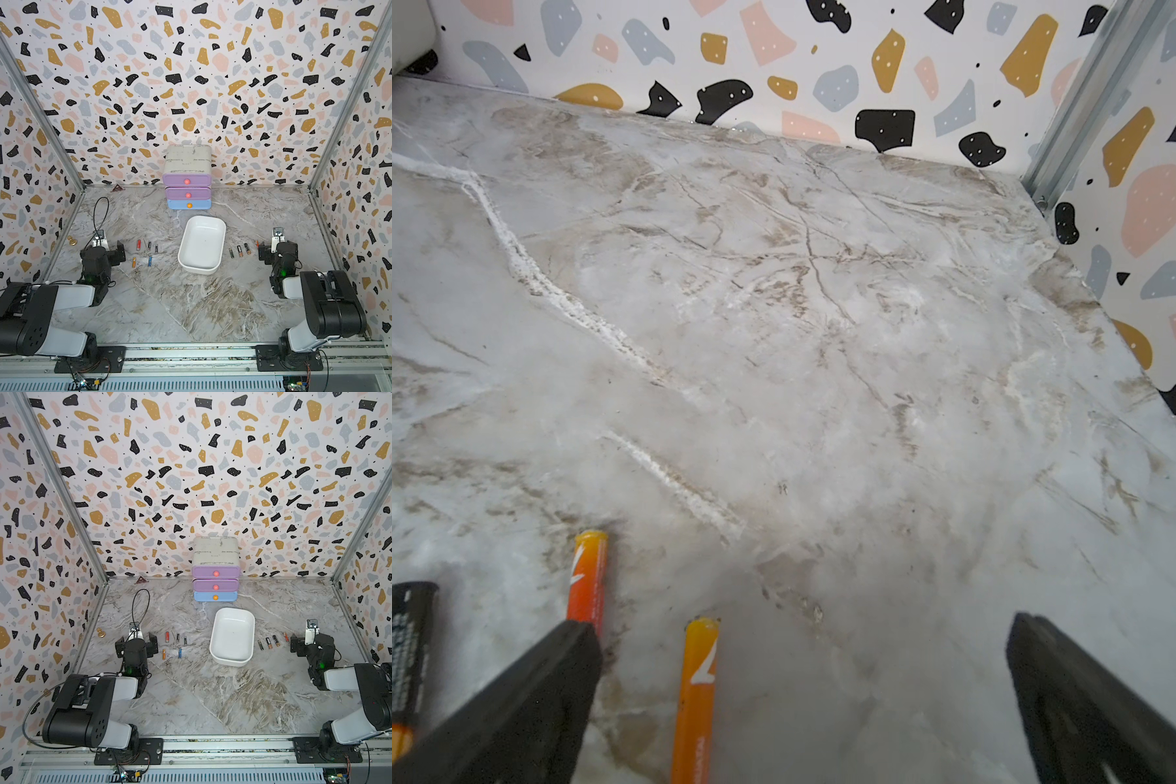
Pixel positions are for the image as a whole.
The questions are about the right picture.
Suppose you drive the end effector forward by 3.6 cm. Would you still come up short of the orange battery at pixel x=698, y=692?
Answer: no
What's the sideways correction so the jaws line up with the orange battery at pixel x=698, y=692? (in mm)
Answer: left: 33 mm
